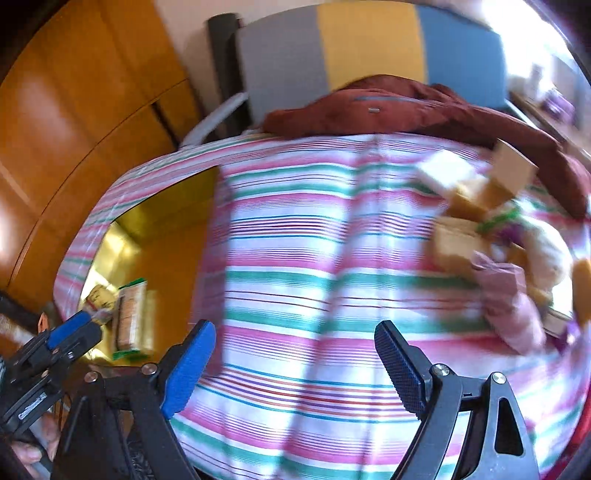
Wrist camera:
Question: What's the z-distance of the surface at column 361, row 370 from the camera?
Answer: Around 6.6 in

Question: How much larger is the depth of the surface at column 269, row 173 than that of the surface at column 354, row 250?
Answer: Around 4.3 in

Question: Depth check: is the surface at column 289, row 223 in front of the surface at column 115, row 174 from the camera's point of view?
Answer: Yes

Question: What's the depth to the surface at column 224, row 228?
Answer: Around 10.7 in

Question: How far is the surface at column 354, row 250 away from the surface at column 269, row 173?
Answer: Around 7.7 in

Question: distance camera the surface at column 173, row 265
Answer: Around 12.1 in

